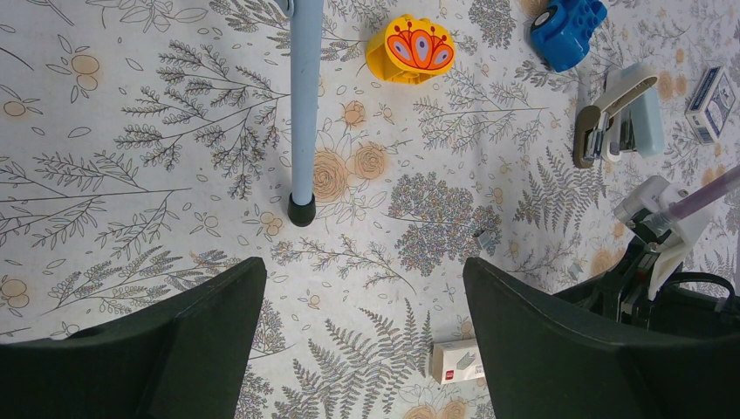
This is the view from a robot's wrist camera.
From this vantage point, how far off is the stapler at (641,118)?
About 39.6 cm.
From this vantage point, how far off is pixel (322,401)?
About 29.2 cm.
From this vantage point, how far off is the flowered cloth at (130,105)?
About 22.5 cm.
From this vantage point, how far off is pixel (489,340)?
About 11.8 cm.
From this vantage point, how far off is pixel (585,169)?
About 42.7 cm.
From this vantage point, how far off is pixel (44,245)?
About 21.0 cm.
